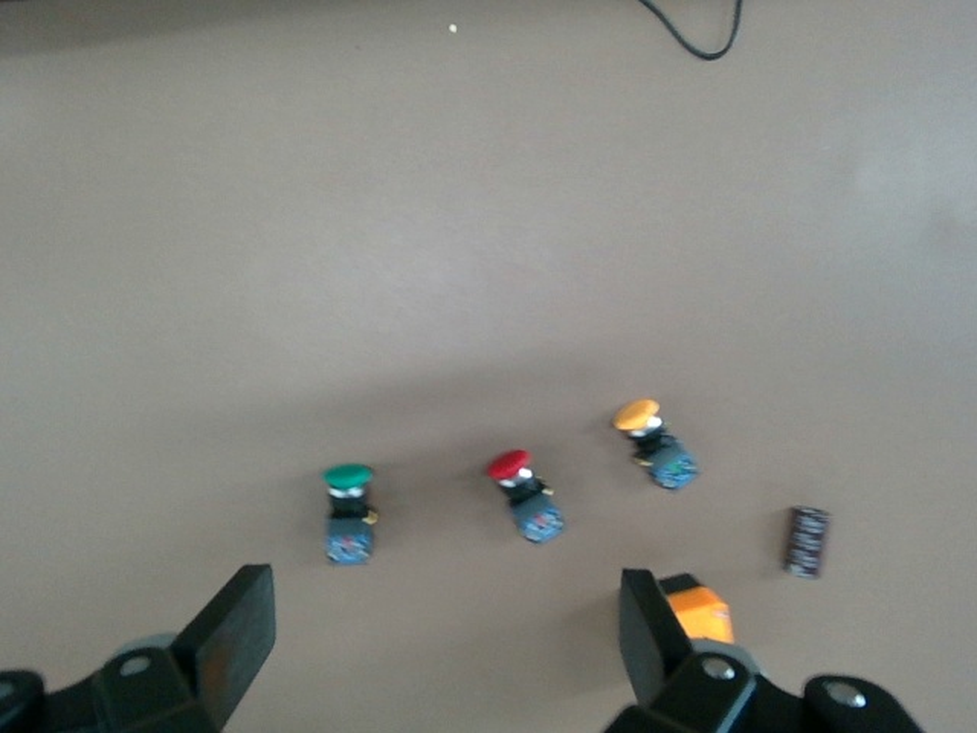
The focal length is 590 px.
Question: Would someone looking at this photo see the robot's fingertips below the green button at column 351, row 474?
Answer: Yes.

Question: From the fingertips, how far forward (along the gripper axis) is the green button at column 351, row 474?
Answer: 32.8 cm or so.

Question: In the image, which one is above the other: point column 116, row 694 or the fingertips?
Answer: The fingertips appear above point column 116, row 694 in the image.

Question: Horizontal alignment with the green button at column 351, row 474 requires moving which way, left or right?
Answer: Left.

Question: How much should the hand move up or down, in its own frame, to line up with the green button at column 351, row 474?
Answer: The gripper should go 6.7 cm down.

